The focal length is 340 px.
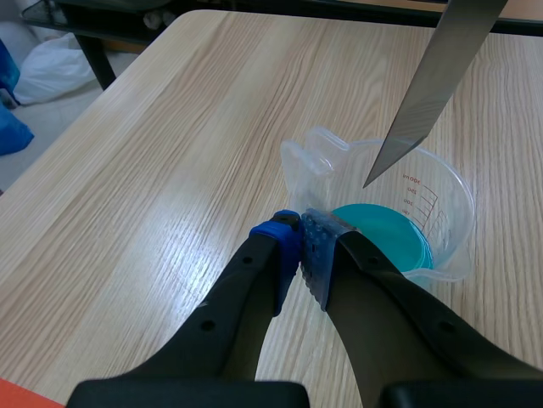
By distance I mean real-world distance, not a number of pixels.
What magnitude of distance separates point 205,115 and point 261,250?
314mm

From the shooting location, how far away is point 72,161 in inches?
13.37

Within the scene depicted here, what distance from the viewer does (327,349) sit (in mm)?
220

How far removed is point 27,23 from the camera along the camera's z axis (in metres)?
1.044

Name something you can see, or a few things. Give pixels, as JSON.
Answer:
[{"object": "beaker", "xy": [398, 229]}, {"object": "plate", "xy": [432, 85]}]

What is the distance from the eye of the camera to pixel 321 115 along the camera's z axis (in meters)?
0.358

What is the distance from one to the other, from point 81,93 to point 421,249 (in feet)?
6.826

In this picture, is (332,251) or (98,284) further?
(98,284)

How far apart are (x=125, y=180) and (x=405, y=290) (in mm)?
307

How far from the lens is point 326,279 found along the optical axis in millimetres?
96

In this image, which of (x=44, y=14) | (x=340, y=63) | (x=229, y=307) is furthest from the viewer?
(x=44, y=14)

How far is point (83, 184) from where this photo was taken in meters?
0.321

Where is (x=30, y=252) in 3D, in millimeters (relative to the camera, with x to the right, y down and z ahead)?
(-206, 35, 279)

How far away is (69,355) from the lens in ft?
0.747

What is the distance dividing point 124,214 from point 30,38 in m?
2.413

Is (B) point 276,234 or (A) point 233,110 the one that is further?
(A) point 233,110

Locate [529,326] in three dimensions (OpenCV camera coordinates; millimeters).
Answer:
(169, 77, 219)

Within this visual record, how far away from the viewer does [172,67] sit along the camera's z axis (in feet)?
1.415
